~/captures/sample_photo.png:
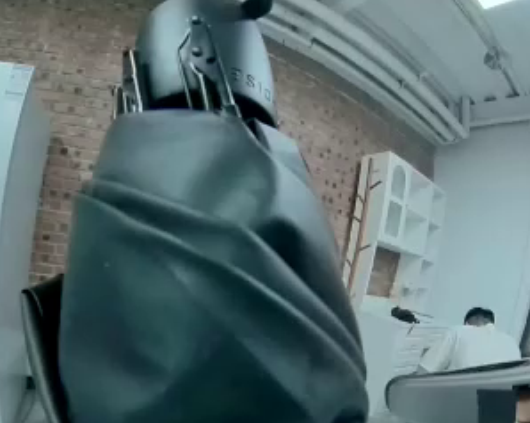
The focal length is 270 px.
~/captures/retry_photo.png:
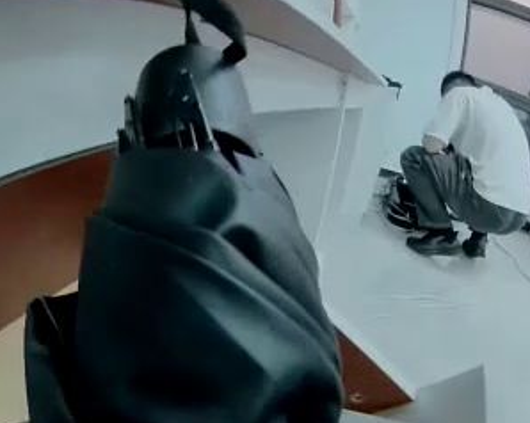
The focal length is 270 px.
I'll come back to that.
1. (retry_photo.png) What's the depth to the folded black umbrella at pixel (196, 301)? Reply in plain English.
Somewhere near 0.06 m.
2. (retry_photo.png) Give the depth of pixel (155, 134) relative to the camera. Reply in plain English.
The camera is 0.09 m from pixel (155, 134).
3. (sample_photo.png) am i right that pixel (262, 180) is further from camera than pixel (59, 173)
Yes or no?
No.
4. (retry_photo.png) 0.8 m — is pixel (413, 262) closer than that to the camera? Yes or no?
No.
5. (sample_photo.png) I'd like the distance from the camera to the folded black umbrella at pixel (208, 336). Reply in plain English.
The camera is 0.05 m from the folded black umbrella at pixel (208, 336).
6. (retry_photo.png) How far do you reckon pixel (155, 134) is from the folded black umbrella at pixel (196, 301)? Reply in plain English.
Roughly 0.06 m in a straight line.
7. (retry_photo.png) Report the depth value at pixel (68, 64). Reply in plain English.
Approximately 0.09 m.
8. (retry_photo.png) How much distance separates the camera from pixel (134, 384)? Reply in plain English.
Pixel (134, 384) sits about 0.05 m away.
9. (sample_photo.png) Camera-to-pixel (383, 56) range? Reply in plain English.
1.94 m, roughly.
